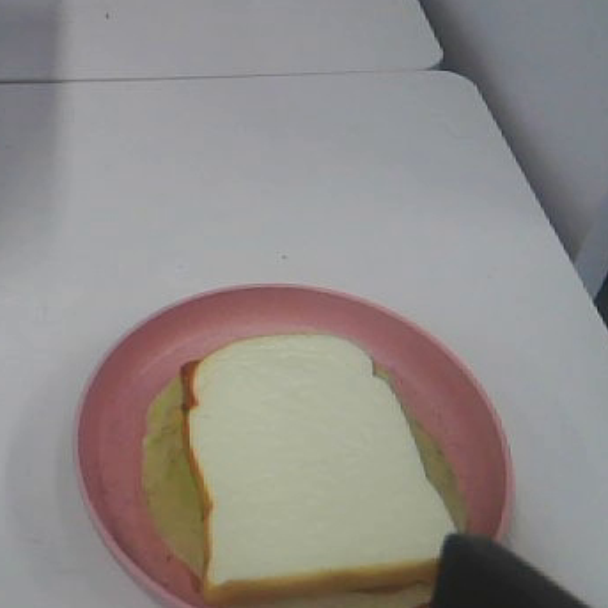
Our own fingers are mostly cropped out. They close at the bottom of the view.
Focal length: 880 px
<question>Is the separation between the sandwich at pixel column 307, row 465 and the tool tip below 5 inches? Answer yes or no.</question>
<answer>no</answer>
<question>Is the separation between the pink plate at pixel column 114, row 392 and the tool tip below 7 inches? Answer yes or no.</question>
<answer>no</answer>
